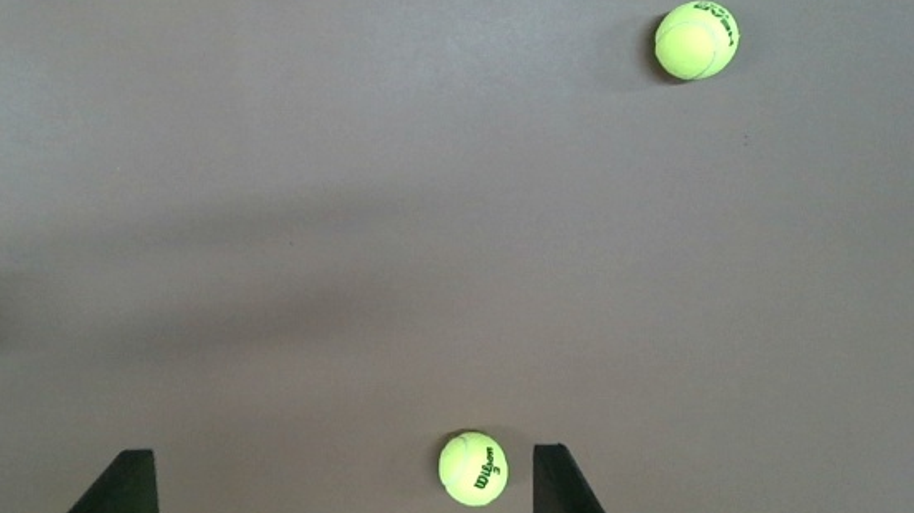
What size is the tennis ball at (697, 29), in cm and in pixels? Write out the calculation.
Actual size ≈ 6.6 cm
Opposite edges: (697, 0), (697, 78)
Apparent size = 78 - 0 = 78 px
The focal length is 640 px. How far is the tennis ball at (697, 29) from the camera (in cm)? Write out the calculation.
Depth = focal length × actual size / apparent size = 640 × 6.6 / 78 = 54.2 cm
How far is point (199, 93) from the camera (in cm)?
61.2
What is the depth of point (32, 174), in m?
0.63
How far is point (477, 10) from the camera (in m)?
0.59
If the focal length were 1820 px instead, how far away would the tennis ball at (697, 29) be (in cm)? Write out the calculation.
Depth = focal length × actual size / apparent size = 1820 × 6.6 / 78 = 154.0 cm
